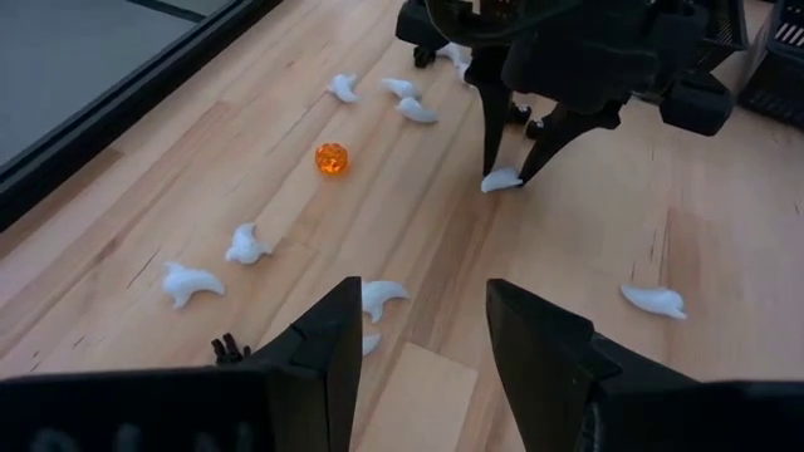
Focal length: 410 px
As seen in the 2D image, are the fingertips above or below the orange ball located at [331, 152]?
below
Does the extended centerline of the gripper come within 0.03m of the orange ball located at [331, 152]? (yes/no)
no
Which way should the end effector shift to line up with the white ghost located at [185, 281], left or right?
left
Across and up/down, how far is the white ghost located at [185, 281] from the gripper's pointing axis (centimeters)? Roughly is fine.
left: 13cm, then down: 5cm
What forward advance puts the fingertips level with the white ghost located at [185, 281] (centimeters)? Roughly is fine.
approximately 11cm
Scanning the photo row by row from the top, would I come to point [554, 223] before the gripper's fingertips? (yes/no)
yes
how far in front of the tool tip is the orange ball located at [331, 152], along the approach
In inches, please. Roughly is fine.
approximately 7in
